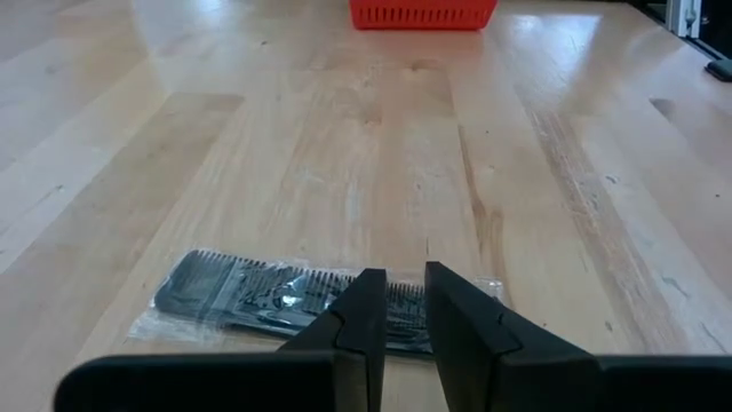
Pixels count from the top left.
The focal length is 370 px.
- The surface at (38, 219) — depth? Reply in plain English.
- The range from the camera to the surface at (38, 219) is 16.2 centimeters.
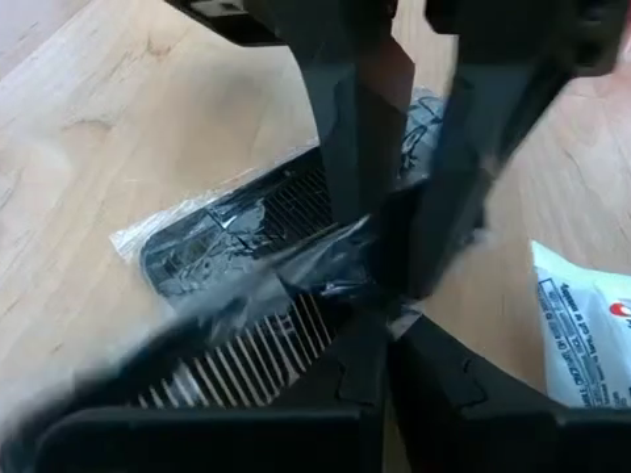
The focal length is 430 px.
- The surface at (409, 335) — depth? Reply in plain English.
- The range from the camera to the surface at (409, 335) is 8.3 centimeters.
